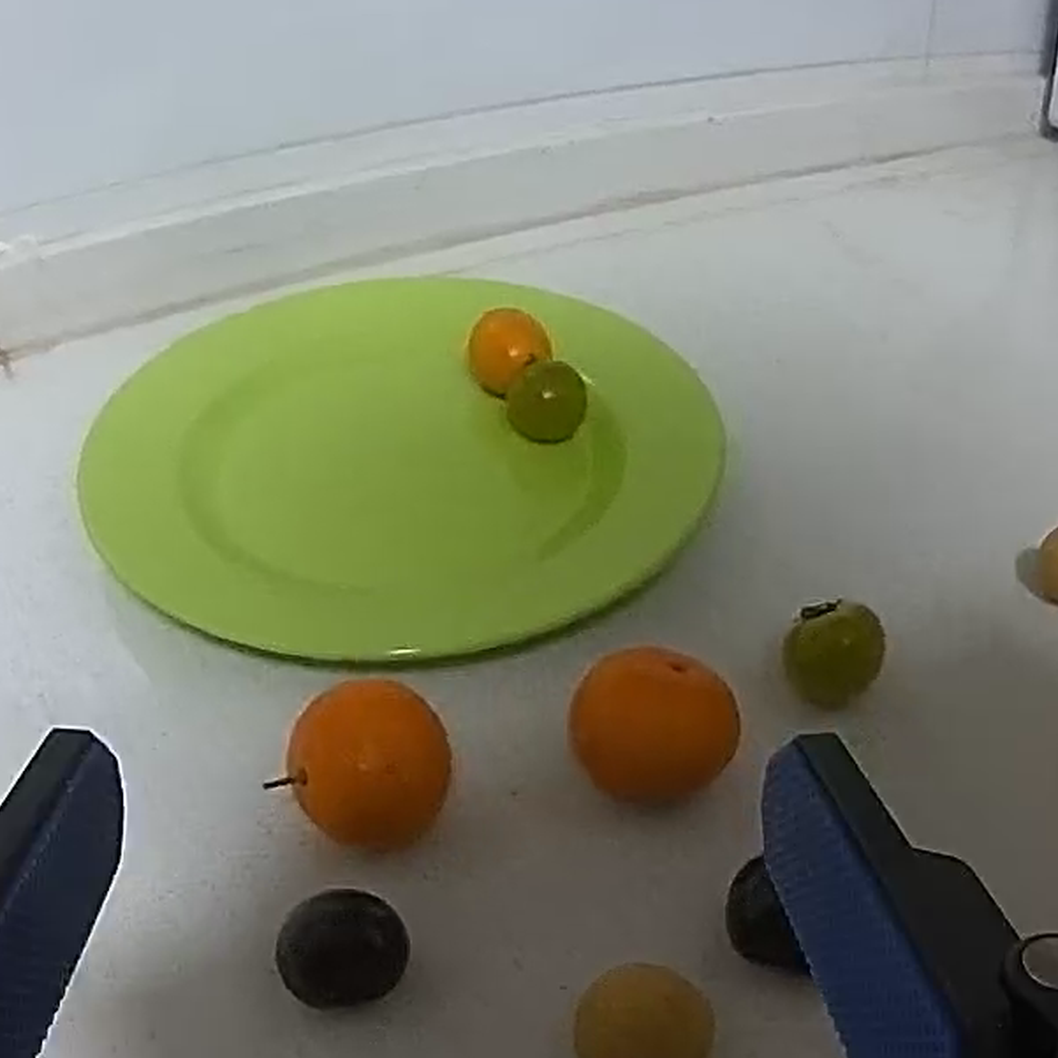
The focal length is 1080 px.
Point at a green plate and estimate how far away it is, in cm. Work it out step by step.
Location: (301, 483)
Endpoints: (80, 470), (720, 470)
Size in pixels = 720 − 80 = 640 px
Actual size ≈ 21.2 cm
Distance = focal length × actual size ÷ size in pixels = 1080 × 21.2 ÷ 640 = 35.8 cm
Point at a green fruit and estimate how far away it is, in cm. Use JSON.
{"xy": [830, 650], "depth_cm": 27.0}
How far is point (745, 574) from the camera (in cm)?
32.6
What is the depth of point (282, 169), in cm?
48.8
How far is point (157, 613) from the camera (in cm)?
32.2
